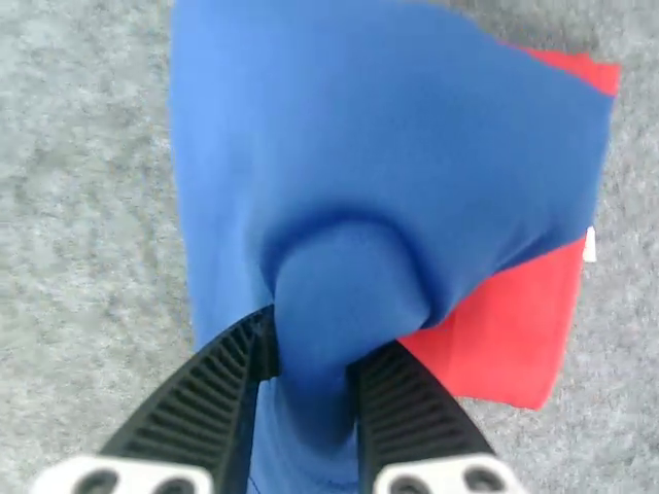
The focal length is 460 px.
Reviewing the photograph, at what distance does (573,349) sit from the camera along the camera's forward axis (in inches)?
9.79

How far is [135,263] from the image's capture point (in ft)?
0.755

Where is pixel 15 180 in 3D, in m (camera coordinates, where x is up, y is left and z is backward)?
(0.032, 0.154, -0.222)

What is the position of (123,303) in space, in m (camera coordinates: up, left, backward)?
(-0.028, 0.108, -0.233)

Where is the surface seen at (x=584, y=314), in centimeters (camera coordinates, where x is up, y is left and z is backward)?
(-3.5, -13.0, -24.6)

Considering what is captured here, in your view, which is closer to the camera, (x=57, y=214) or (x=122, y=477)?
(x=122, y=477)

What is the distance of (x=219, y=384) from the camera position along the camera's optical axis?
9.8 centimetres

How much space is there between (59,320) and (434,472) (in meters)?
0.222

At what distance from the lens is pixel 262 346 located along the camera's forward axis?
0.385 ft

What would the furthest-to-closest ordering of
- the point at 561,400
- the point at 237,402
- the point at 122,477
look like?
the point at 561,400
the point at 237,402
the point at 122,477

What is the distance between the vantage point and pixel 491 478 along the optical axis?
7.4 cm

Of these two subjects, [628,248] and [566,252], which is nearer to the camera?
[566,252]

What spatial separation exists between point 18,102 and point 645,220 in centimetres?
31.4

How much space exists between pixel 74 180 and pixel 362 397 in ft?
0.631

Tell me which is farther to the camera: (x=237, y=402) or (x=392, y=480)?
(x=237, y=402)

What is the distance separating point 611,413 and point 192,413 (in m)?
0.250

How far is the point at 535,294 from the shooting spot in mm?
200

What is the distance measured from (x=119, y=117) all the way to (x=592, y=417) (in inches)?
11.39

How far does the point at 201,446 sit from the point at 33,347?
0.199m

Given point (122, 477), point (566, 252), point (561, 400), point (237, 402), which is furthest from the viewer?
point (561, 400)

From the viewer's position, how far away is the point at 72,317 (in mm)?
233

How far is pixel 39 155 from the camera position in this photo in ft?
0.724

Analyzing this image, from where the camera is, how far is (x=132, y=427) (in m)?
0.084
